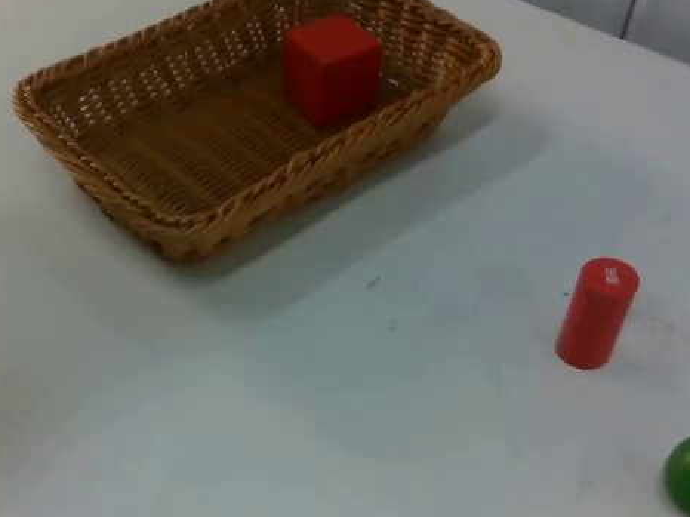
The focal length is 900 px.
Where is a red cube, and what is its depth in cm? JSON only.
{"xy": [330, 57], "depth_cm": 61.3}
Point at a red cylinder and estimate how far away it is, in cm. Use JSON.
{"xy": [607, 286], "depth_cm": 46.8}
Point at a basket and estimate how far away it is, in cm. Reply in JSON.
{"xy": [169, 120], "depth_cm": 66.5}
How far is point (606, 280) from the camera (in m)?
0.47
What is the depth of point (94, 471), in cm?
47.4
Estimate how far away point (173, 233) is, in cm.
51.6
